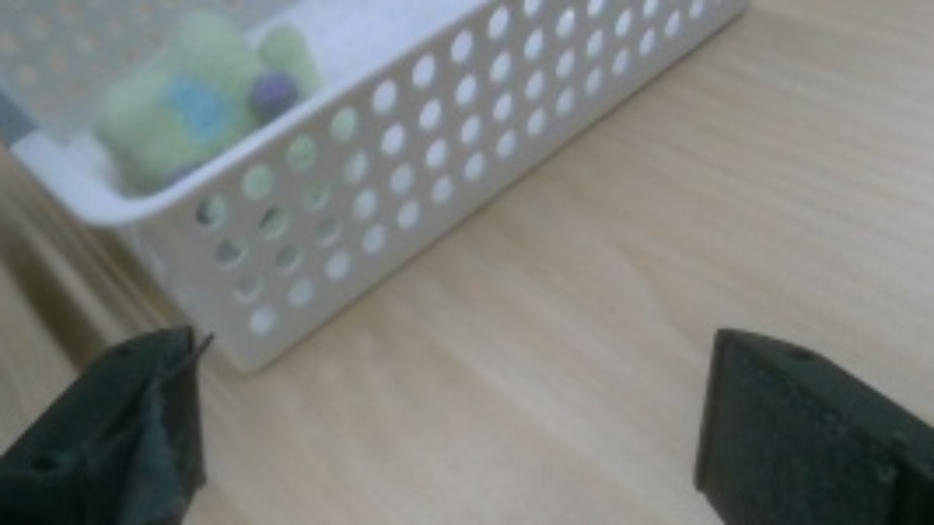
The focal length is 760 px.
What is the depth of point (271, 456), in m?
0.23
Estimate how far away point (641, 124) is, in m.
0.29
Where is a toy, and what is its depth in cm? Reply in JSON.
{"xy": [215, 85], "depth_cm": 27.3}
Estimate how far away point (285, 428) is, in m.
0.24
